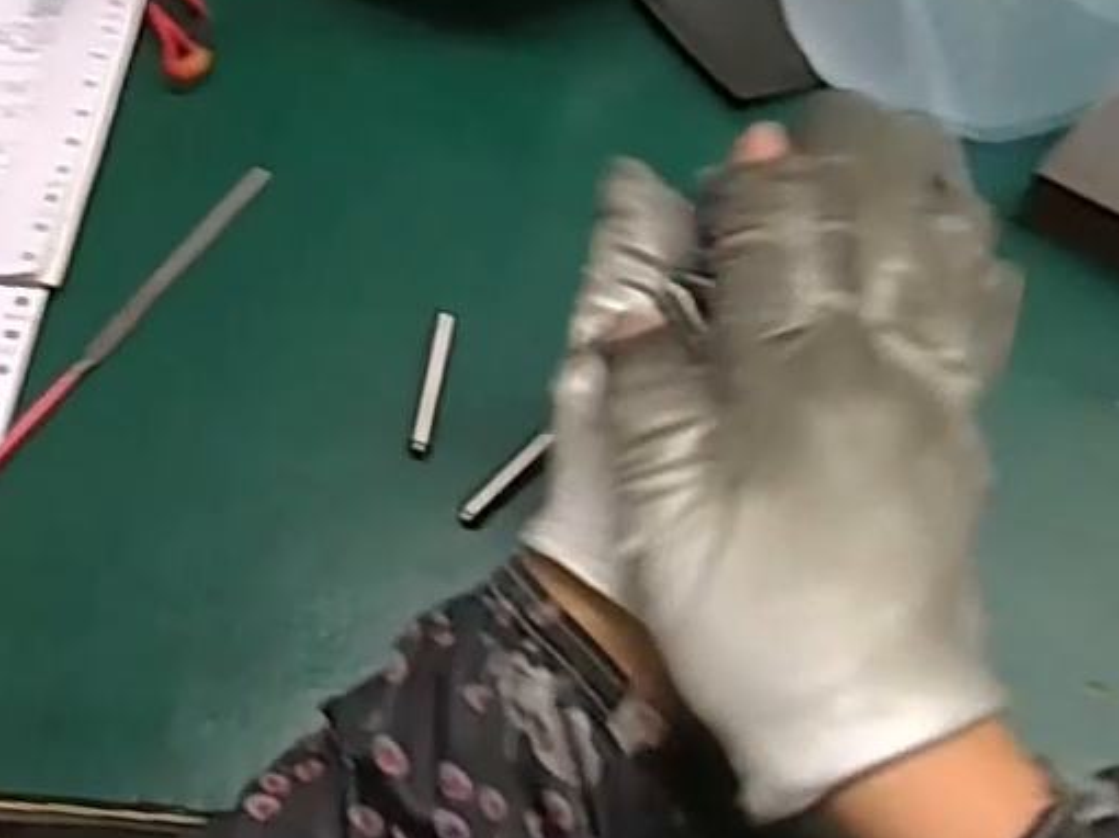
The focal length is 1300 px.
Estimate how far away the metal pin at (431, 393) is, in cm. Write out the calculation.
Edges: (447, 311), (416, 459)
Real size: about 4.7 cm
Apparent size = sqrt((447 - 416)^2 + (459 - 311)^2) = 151 px
Distance from the camera = focal length * real size / apparent size = 1300 * 4.7 / 151 = 40.5 cm
